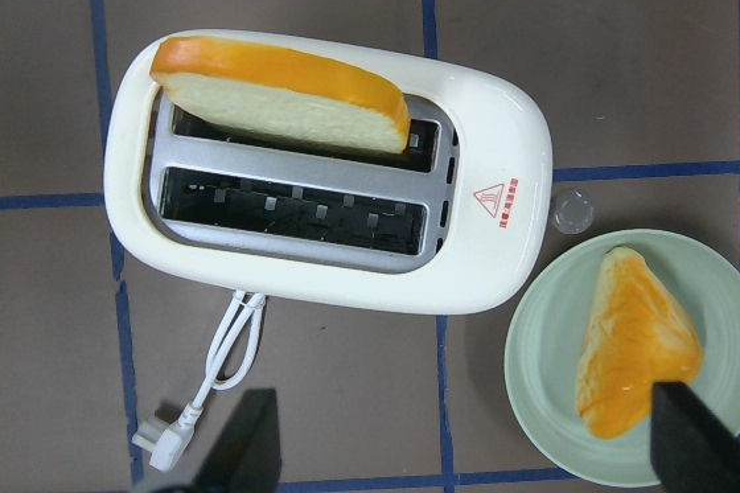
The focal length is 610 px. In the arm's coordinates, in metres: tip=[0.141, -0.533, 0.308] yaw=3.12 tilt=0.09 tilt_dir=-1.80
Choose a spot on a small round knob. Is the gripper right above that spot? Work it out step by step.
Small round knob: pixel (572, 212)
Spot straight below the gripper: (435, 284)
Error right in the image ≈ 0.074 m
Error up in the image ≈ 0.033 m
Image right, in the arm's axes = (cos(yaw), sin(yaw)) = (cos(3.12), sin(3.12)) = (-1.000, 0.022)
Image up, in the arm's axes = (-sin(yaw), cos(yaw)) = (-0.022, -1.000)
Move = error right × image right + error up × image up = 0.074 × (-1.000, 0.022) + 0.033 × (-0.022, -1.000) = (-0.075, -0.031) m
Target = tip + move = (0.141, -0.533) + (-0.075, -0.031) = (0.066, -0.564) m
Length of the move = √((-0.075)² + (-0.031)²) = 0.081 m
Lined up (within 0.02 m)? 0.081 ≥ 0.02, so no
